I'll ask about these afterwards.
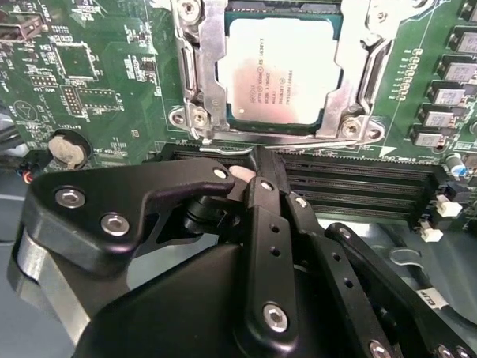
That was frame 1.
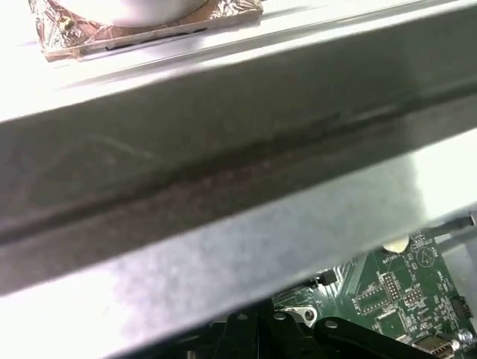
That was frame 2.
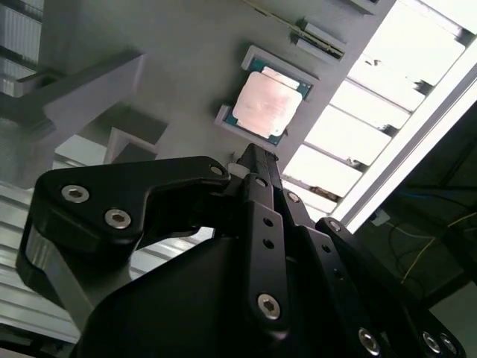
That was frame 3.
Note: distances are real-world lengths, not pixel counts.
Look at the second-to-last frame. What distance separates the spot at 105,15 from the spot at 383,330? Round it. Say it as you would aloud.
twenty-seven centimetres
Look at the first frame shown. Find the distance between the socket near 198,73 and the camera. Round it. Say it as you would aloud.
thirteen centimetres
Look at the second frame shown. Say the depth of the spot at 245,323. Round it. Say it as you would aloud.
eleven centimetres
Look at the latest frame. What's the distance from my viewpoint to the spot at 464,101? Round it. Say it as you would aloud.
twenty-three centimetres
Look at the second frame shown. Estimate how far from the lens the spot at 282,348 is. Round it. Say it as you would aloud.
nine centimetres
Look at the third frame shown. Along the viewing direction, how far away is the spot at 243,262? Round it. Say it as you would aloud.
seven centimetres
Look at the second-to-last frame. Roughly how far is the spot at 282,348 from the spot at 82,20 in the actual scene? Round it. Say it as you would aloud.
twenty-three centimetres
